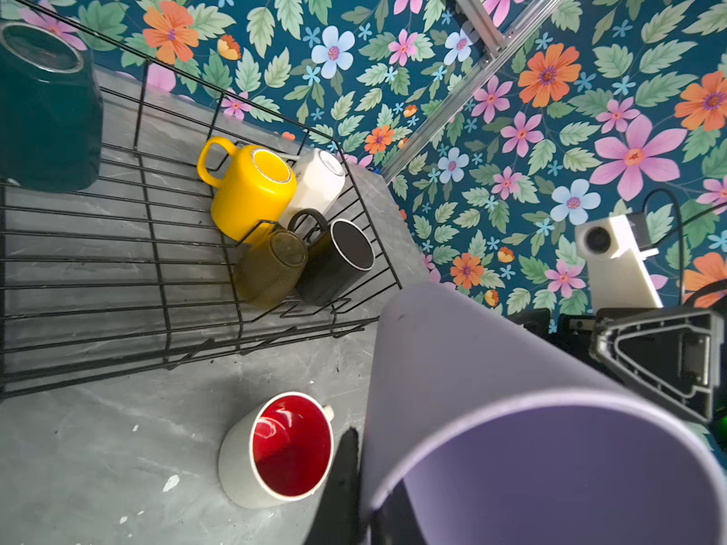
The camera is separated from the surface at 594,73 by 614mm.
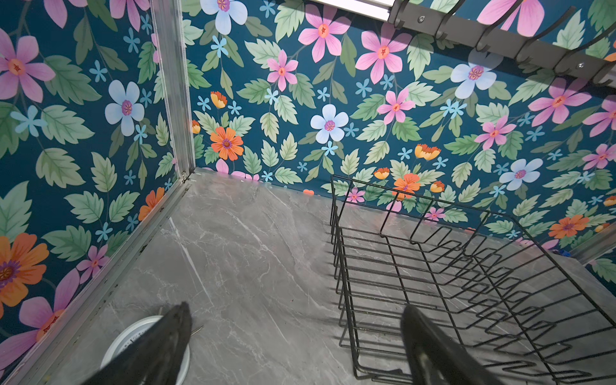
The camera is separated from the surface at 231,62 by 454mm.
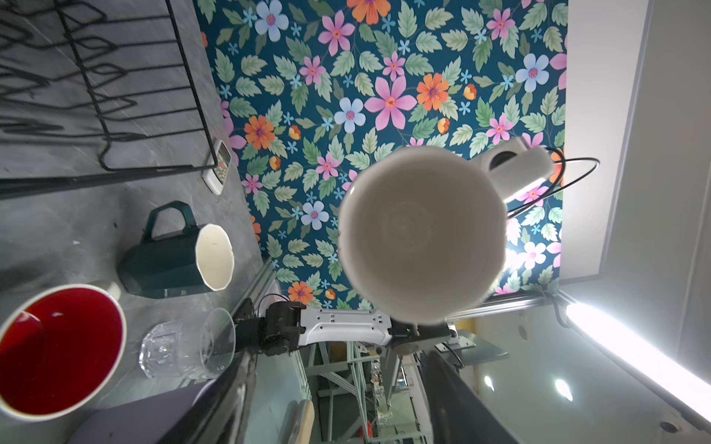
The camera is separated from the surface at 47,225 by 244mm.
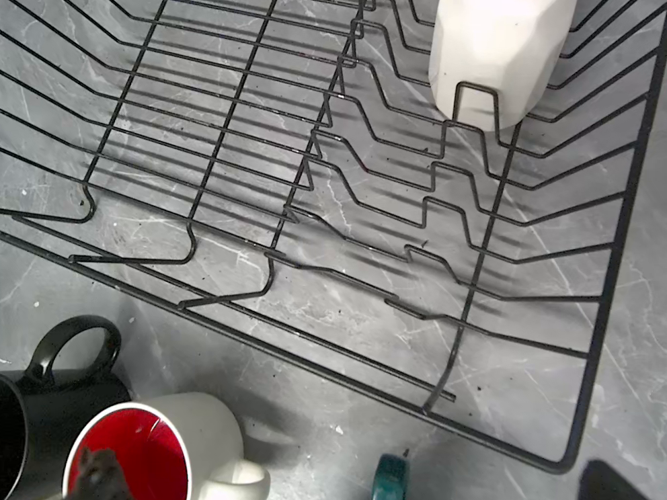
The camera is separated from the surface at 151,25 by 440mm.
